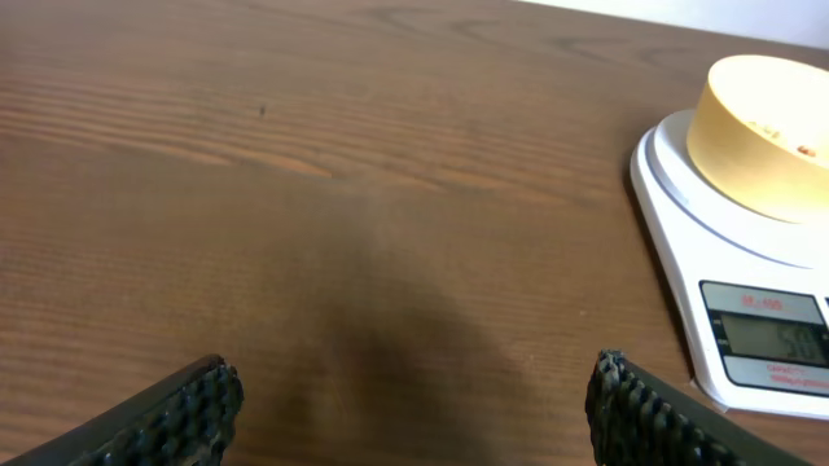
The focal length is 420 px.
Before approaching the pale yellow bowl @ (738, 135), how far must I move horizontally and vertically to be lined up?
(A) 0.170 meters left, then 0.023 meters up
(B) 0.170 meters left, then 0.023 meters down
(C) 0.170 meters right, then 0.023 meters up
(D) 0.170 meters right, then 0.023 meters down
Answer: (C)
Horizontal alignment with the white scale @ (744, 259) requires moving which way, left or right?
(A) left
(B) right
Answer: (B)
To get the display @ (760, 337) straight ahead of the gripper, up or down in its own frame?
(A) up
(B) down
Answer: (B)
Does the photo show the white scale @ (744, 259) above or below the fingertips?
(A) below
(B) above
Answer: (B)
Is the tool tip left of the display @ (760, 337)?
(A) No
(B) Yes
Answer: (B)
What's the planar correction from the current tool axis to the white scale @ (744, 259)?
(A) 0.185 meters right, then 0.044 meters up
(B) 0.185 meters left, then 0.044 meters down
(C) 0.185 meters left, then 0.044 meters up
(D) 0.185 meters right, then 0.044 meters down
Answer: (D)
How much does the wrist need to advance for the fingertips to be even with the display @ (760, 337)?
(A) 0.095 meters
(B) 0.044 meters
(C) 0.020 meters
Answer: (A)
